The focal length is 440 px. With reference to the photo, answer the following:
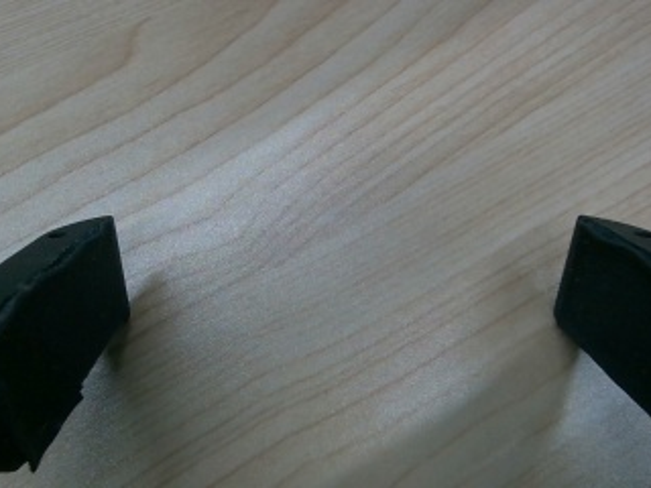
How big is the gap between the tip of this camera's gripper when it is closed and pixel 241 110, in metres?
0.047

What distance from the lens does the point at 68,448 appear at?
0.083m

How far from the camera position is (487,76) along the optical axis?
122 mm

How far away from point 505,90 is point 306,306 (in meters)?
0.080

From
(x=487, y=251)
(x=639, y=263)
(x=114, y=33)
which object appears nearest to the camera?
(x=639, y=263)

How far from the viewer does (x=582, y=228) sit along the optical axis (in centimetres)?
8.0

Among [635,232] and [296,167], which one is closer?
[635,232]

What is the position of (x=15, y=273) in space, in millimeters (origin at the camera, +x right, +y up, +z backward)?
(-45, -4, -63)

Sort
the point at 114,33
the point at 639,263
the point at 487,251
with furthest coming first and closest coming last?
the point at 114,33 → the point at 487,251 → the point at 639,263

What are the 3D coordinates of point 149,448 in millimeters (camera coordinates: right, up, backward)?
(-34, -40, -84)

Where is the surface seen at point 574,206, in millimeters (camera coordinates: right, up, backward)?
(60, 9, -108)

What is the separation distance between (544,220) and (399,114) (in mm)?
44

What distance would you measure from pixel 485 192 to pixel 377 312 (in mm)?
41

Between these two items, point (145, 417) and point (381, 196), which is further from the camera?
point (381, 196)

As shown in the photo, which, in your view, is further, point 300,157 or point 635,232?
point 300,157

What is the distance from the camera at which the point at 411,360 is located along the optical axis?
92 mm

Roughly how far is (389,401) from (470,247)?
0.130 ft

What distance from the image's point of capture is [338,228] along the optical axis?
103mm

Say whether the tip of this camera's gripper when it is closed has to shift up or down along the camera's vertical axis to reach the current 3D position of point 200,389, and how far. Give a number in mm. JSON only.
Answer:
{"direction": "down", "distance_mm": 27}

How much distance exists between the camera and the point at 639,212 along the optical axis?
0.108 metres

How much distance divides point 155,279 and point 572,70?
0.124 metres

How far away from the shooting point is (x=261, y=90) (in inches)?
4.62

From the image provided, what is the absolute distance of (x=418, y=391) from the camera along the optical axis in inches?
3.54

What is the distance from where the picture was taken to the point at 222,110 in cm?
11.5

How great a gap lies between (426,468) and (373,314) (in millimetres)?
31

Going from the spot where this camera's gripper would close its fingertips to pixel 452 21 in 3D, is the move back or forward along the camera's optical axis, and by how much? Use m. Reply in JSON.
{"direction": "forward", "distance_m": 0.018}

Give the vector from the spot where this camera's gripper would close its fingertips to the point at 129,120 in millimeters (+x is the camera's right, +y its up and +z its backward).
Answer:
(-57, 34, -1)
